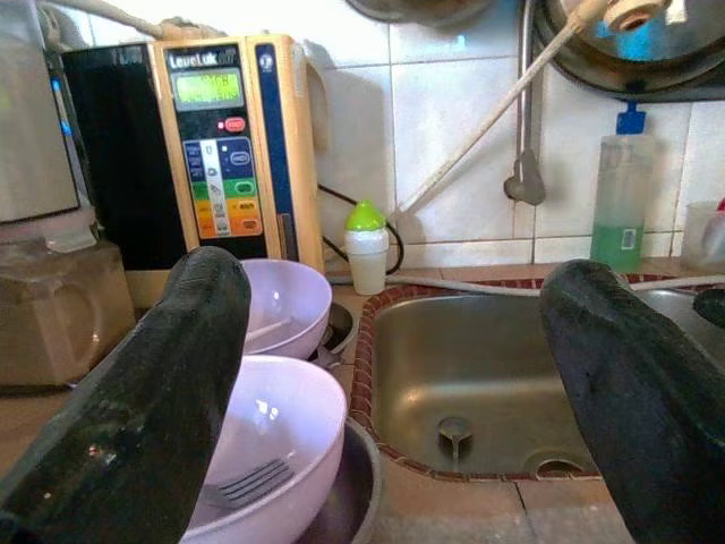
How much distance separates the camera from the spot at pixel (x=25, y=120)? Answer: 359 millimetres
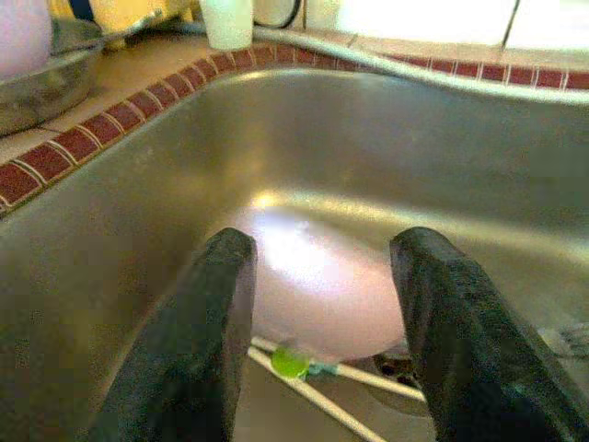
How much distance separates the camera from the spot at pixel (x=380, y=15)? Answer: 355 millimetres
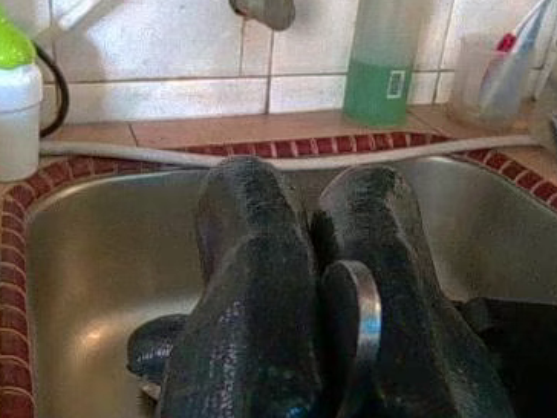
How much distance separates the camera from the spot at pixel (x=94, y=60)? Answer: 511 millimetres
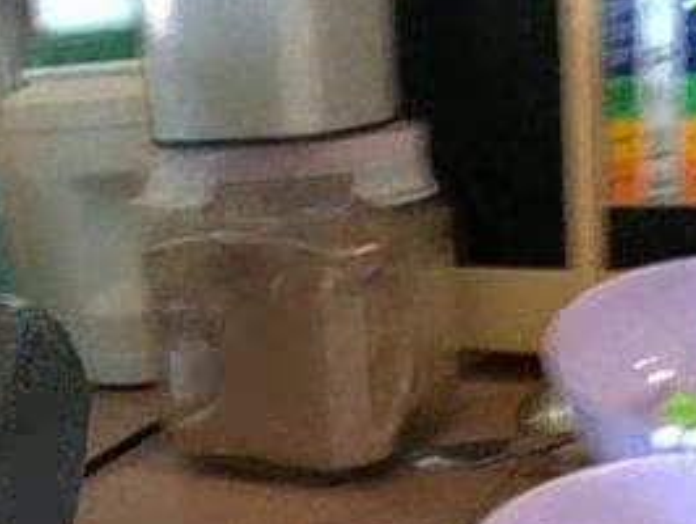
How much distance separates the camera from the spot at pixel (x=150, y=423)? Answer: 519 millimetres
